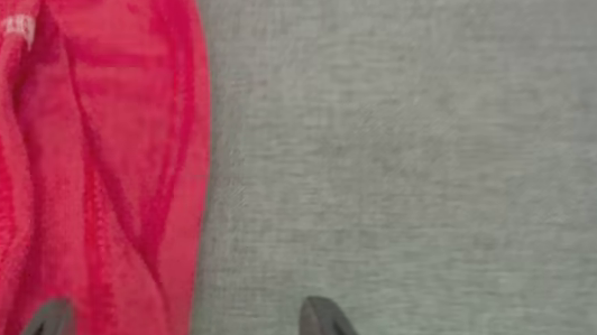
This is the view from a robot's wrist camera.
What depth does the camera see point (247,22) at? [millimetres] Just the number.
176

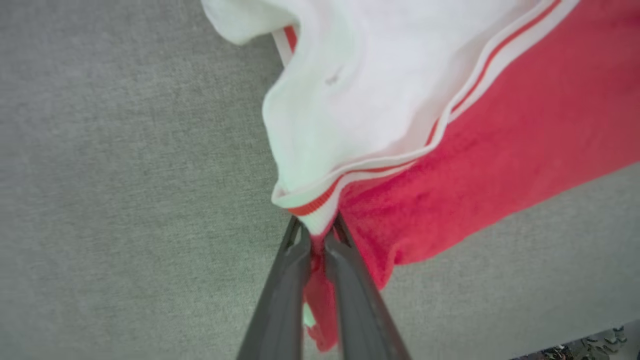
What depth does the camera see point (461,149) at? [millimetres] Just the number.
112

